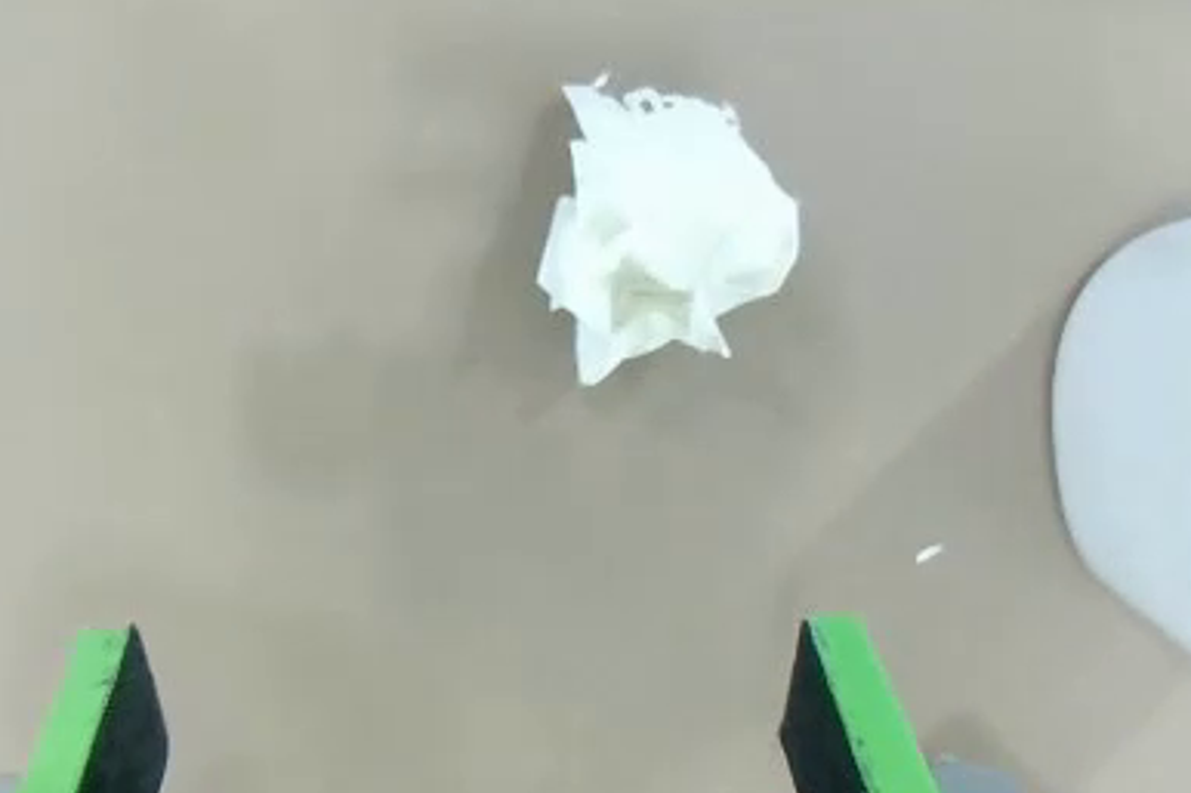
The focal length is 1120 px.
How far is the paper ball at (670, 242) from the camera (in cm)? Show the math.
Real size ≈ 7.3 cm
Endpoints: (656, 350), (691, 97)
Size in pixels = sqrt((691 - 656)^2 + (350 - 97)^2) = 255 px
Depth = focal length * real size / size in pixels = 1120 * 7.3 / 255 = 32.1 cm
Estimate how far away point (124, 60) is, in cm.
30.9
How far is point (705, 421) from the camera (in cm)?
33.3
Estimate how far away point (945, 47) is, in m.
0.315
